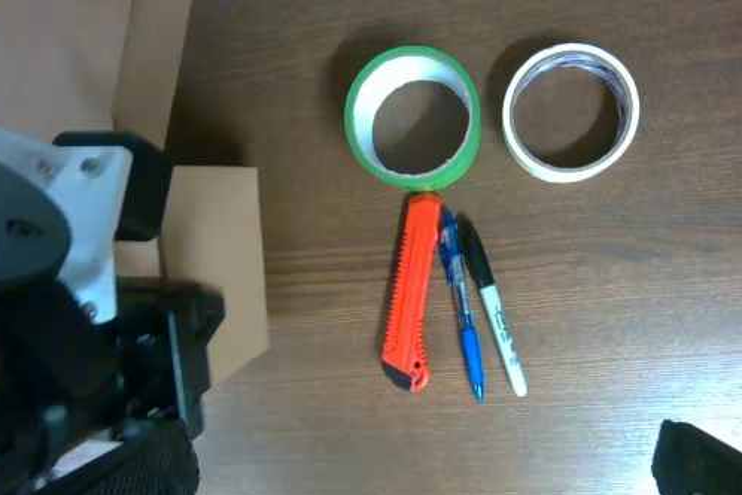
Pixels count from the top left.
**How far to the left or right of where the gripper is pointing is the green roll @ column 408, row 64? No need to be exact.**
left by 16 millimetres

